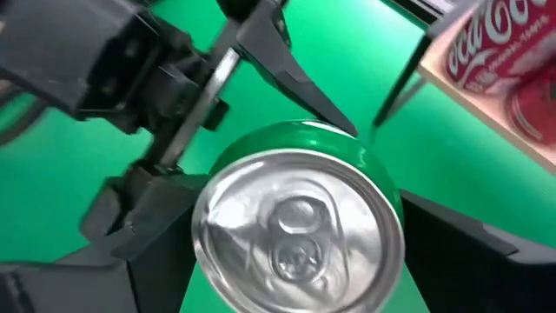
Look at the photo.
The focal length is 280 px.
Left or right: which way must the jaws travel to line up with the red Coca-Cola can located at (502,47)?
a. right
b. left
a
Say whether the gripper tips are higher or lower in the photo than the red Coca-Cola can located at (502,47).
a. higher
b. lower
b
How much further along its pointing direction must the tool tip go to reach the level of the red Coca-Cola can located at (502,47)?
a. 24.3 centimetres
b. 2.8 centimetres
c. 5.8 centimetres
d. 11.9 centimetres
d
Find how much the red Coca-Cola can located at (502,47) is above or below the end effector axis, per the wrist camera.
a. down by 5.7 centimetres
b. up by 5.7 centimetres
b
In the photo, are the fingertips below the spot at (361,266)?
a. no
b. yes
a
